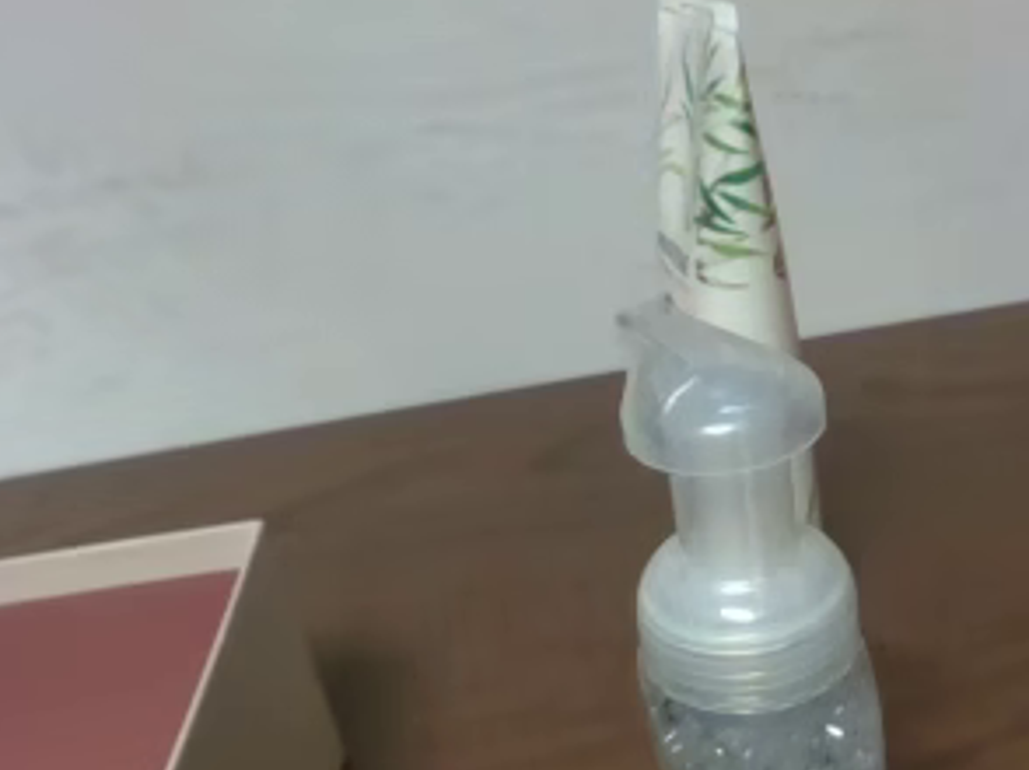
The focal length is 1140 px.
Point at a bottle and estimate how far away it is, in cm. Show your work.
Position in the image: (750, 635)
Endpoints: (655, 732), (872, 692)
Size in the image = √((872 - 655)² + (732 - 692)²) = 221 px
Real size ≈ 4.0 cm
Depth = focal length × real size / size in the image = 1140 × 4.0 / 221 = 20.6 cm
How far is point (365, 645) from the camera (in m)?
0.435
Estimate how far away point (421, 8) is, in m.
0.502
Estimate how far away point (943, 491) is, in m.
0.471
